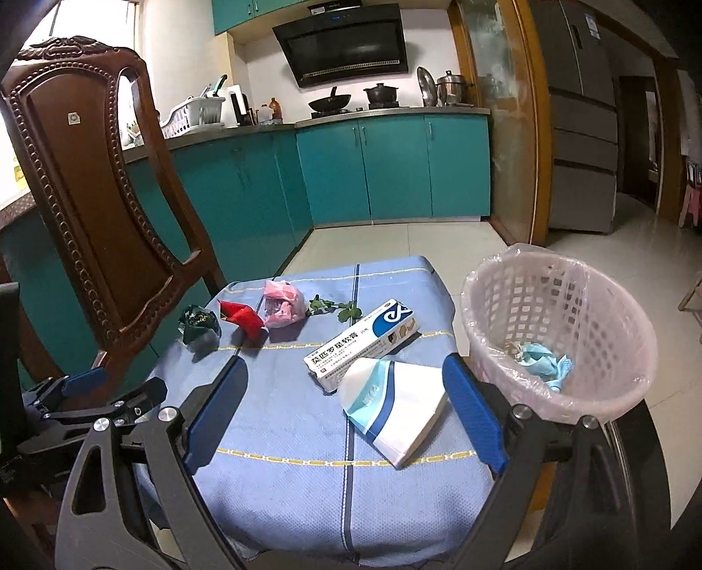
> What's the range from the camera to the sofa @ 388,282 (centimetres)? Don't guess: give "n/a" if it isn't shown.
n/a
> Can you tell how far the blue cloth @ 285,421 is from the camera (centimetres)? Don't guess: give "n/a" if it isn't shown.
24.6 centimetres.
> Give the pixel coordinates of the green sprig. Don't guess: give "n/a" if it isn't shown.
349,312
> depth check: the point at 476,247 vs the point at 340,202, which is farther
The point at 340,202.
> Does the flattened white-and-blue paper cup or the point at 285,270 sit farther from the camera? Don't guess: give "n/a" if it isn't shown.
The point at 285,270.
